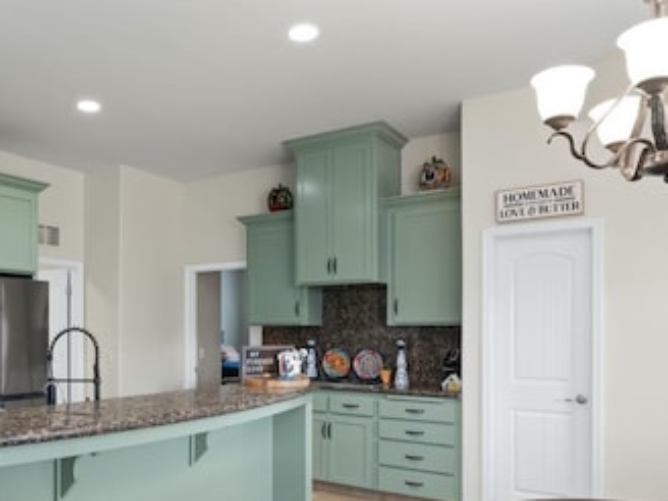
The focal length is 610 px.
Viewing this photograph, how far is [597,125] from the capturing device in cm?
267

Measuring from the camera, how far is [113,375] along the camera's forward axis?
17.8 feet

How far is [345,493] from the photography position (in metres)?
4.93

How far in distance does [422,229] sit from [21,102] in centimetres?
310

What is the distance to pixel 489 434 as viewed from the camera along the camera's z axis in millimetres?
4412

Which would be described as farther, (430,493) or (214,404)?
(430,493)

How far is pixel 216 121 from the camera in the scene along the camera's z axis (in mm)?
4714

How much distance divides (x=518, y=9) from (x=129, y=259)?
3756 millimetres

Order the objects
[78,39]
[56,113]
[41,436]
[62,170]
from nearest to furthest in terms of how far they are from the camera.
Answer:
1. [41,436]
2. [78,39]
3. [56,113]
4. [62,170]

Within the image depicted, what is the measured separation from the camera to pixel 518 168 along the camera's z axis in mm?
4525

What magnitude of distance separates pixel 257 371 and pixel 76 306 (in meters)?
2.89

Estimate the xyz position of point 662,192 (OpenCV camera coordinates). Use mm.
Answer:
(1903, -311, 4193)

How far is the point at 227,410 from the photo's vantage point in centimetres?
250

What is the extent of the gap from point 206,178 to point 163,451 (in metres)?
4.16

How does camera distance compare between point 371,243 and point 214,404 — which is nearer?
point 214,404

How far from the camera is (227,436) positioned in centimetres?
299

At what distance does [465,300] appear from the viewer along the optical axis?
15.1ft

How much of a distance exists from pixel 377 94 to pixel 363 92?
0.11m

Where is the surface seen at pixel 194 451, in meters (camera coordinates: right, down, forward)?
(-0.65, 0.94, 2.70)

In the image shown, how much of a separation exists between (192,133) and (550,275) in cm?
284

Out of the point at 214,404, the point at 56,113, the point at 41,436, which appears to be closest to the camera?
the point at 41,436

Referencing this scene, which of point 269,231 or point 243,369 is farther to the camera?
point 269,231

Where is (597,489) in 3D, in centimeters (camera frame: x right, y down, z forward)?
(163, 153, 412)
